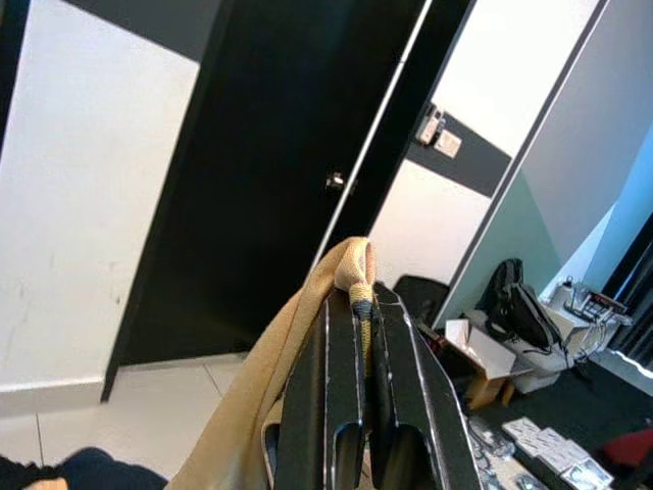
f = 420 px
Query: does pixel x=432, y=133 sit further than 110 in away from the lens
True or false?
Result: False.
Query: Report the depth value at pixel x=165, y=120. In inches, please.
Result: 38.5 in.
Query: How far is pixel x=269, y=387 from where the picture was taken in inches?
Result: 4.0 in.
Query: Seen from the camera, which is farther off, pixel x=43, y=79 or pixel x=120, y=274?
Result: Pixel x=120, y=274.
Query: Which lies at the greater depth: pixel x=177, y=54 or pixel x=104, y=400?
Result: Pixel x=104, y=400.
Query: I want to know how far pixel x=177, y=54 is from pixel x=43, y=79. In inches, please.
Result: 10.6 in.
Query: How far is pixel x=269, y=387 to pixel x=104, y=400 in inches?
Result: 54.0 in.
